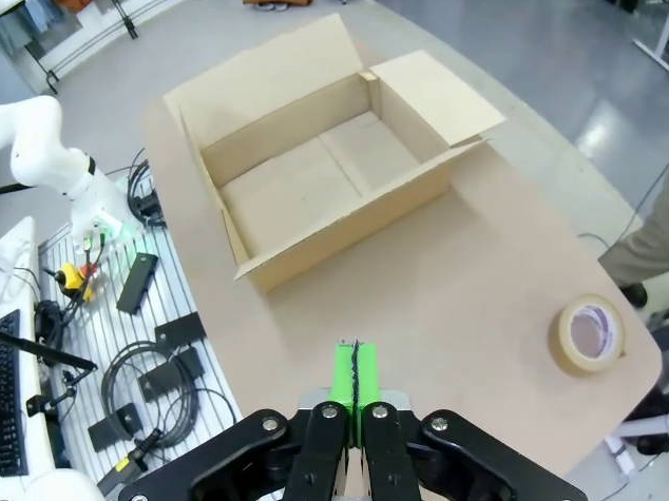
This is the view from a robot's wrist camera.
Between the spot at (352, 14) and the spot at (424, 235), the one that lies farther from the camera is the spot at (352, 14).
The camera's distance to the spot at (308, 45) comes out to 23.7 inches.
The depth offset of the spot at (112, 52) relative to the spot at (109, 292) is 86.5 inches.
